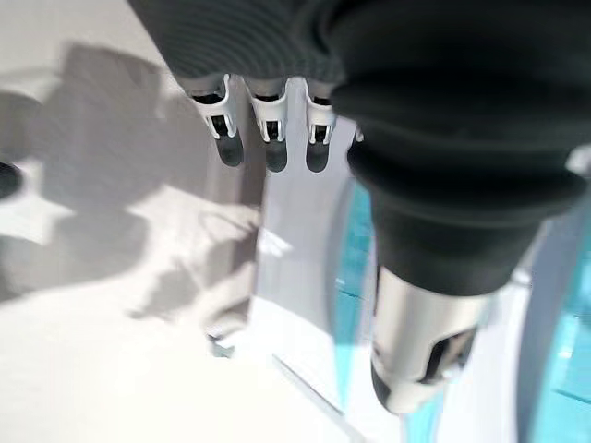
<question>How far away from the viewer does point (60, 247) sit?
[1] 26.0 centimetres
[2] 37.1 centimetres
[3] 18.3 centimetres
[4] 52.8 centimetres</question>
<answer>4</answer>
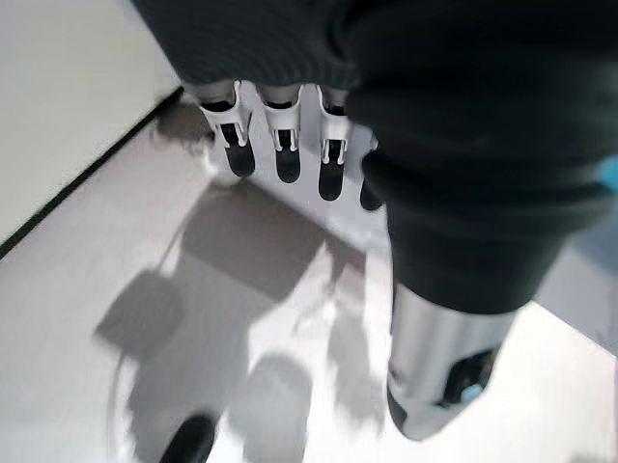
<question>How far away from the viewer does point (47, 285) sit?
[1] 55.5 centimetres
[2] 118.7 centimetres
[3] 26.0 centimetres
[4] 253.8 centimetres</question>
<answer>1</answer>
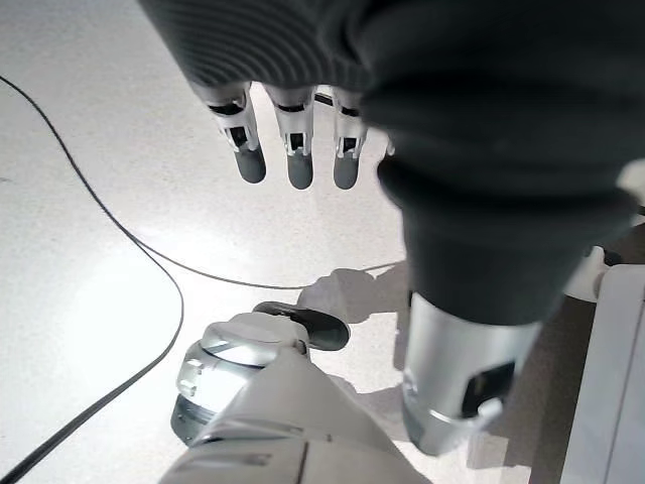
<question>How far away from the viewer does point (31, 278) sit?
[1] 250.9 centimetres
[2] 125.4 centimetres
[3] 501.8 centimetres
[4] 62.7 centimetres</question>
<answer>4</answer>
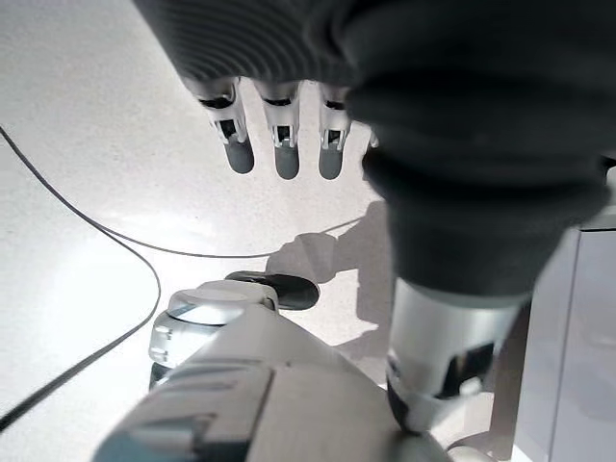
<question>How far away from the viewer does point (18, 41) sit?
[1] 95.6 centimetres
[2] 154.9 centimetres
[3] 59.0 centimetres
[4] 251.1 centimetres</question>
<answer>3</answer>
